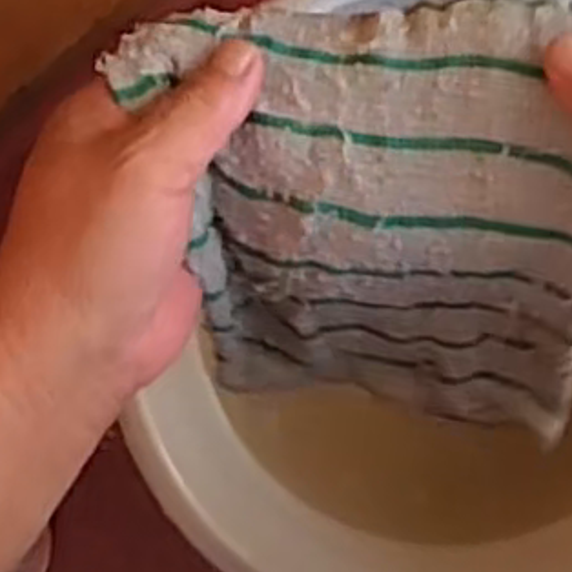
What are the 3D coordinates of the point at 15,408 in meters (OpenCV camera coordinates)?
(-0.078, 0.036, 0.339)

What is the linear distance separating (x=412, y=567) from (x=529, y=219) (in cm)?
41.1

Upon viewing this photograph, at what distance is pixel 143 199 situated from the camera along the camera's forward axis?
34.0 centimetres

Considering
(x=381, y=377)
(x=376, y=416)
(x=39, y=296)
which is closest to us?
(x=39, y=296)

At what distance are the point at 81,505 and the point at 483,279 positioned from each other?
48.4 cm

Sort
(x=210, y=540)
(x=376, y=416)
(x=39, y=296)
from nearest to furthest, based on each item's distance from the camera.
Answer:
(x=39, y=296), (x=210, y=540), (x=376, y=416)

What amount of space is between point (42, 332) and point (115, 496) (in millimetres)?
490

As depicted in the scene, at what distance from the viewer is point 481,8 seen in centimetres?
37.2

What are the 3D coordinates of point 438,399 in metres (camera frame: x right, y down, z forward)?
(0.061, 0.046, 0.462)

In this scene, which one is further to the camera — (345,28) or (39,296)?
(345,28)

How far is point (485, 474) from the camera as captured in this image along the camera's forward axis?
0.727m

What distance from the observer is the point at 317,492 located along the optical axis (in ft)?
2.420

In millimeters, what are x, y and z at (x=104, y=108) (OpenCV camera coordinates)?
(-55, -54, 363)

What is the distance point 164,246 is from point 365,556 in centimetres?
42.8

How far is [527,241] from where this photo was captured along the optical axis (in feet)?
1.242

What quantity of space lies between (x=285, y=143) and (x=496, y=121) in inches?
2.66

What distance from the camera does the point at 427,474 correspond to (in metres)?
0.730

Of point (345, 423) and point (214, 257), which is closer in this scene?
point (214, 257)

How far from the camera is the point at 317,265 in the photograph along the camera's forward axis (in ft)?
1.277

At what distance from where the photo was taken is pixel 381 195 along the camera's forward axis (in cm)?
37.0

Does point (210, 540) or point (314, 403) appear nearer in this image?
point (210, 540)

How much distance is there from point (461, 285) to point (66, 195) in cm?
13.9

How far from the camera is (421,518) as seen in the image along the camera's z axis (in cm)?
73.0
